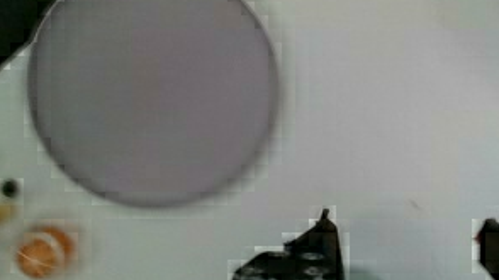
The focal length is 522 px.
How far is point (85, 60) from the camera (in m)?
0.51
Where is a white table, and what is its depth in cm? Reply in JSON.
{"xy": [416, 100], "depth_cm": 54.0}
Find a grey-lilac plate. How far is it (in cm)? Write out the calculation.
Position in the image: (153, 80)
Opposite edges: (27, 82), (277, 82)
Size in the image = 277 - 27 = 250 px
Real size ≈ 24.8 cm
Distance from the camera = focal length * real size / size in the image = 522 * 24.8 / 250 = 51.8 cm
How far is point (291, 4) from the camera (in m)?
0.54
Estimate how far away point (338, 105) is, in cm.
54.1
